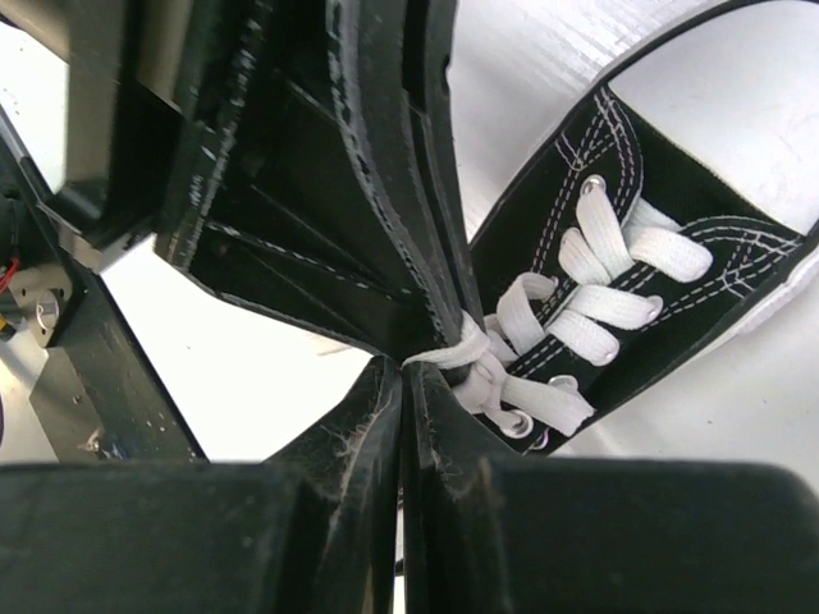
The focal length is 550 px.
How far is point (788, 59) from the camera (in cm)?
13.7
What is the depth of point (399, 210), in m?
0.111
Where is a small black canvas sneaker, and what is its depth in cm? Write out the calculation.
Pixel: (673, 211)
Endpoints: (566, 117), (785, 301)
Size in pixels = sqrt((785 - 566)^2 + (301 - 117)^2) = 286 px
True size: about 8.4 cm
Depth = focal length * true size / size in pixels = 550 * 8.4 / 286 = 16.2 cm
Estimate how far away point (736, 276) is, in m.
0.149
